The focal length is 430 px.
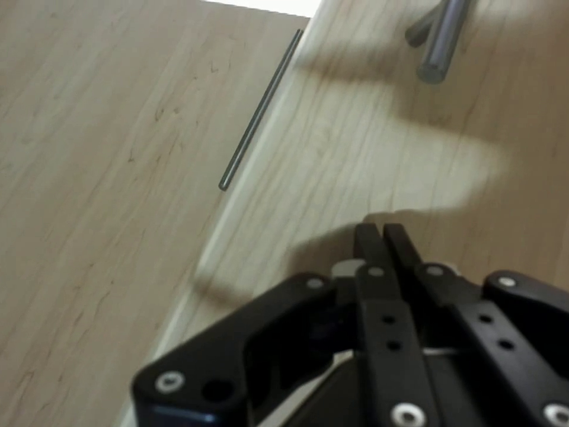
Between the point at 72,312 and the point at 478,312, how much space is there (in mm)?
423

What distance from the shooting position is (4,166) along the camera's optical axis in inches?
20.78

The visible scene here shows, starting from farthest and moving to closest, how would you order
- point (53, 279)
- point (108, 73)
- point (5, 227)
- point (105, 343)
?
point (108, 73), point (5, 227), point (53, 279), point (105, 343)

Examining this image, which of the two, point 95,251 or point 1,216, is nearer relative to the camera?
point 95,251

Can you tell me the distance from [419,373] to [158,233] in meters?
0.401

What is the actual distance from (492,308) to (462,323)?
0.011 m

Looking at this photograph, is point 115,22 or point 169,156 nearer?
point 169,156

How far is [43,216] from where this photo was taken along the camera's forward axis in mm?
486

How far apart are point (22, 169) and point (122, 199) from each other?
0.470 ft

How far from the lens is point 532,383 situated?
7.3 centimetres

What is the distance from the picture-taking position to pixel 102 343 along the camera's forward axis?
0.412m

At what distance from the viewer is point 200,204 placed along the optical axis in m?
0.452

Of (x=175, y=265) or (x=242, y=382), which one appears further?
(x=175, y=265)

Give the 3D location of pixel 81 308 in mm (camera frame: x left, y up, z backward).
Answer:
(197, -92, -432)

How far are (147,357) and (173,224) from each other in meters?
0.130

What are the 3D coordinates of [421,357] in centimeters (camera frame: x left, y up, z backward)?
(-2.7, -2.8, -8.4)

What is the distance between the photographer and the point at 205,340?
0.327 ft

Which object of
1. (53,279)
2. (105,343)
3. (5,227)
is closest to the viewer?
(105,343)

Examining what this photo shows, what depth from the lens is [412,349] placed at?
0.284 ft

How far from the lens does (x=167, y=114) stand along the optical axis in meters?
0.511

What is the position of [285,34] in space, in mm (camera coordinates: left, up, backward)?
(-1, 216, -526)

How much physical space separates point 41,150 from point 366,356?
0.545 metres

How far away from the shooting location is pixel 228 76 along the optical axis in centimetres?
51.7
